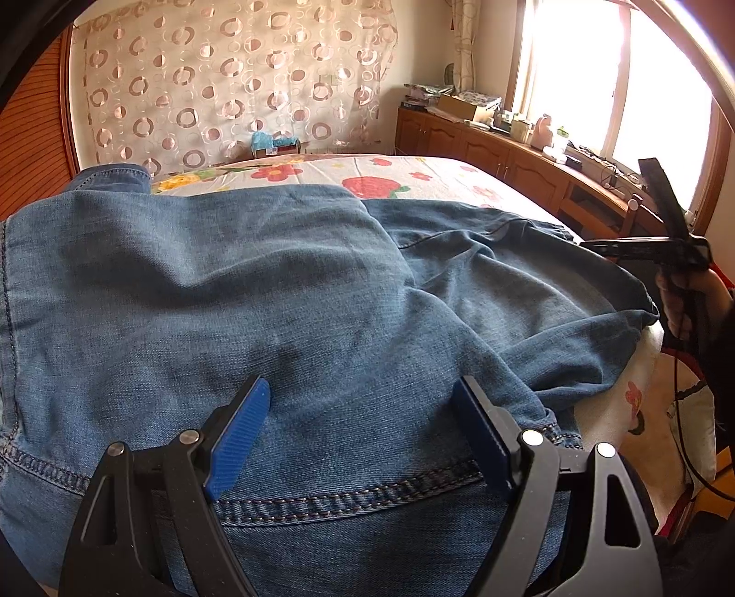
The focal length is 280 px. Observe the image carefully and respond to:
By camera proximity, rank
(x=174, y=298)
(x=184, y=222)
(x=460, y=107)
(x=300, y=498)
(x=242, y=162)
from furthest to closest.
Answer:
(x=460, y=107)
(x=242, y=162)
(x=184, y=222)
(x=174, y=298)
(x=300, y=498)

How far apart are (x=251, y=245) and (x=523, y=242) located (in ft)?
0.812

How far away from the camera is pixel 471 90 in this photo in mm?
1518

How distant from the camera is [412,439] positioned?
0.097 m

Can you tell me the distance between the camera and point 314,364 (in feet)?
0.393

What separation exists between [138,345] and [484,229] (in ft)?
0.959

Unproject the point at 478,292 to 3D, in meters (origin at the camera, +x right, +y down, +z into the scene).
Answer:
(0.083, -0.012, 0.190)

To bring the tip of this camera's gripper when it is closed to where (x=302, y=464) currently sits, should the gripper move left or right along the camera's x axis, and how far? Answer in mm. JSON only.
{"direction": "left", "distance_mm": 20}

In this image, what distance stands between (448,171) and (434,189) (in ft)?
0.383

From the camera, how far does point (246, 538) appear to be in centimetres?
6.5

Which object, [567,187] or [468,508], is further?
[567,187]

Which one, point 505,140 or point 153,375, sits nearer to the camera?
point 153,375

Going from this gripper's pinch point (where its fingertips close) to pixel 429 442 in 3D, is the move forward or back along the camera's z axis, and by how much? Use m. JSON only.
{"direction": "back", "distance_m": 0.034}

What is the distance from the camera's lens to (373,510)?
7.7 cm

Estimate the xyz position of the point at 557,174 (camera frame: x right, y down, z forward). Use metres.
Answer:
(0.942, -0.646, 1.004)

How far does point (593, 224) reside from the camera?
92.2 cm

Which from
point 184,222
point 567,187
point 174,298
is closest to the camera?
point 174,298

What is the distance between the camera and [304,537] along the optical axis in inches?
2.72

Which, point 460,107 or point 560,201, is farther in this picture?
point 460,107

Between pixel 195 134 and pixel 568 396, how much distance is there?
2170mm

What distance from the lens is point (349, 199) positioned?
20.7 cm

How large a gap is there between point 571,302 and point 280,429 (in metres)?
0.220

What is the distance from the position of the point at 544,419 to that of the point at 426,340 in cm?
7.0

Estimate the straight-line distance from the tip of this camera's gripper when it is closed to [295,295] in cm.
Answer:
5.4

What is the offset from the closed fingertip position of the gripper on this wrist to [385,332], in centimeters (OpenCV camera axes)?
(1.2, -2.4, 0.7)

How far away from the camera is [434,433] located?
0.325ft

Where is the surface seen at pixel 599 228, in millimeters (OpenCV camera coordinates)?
(1066, -363, 894)
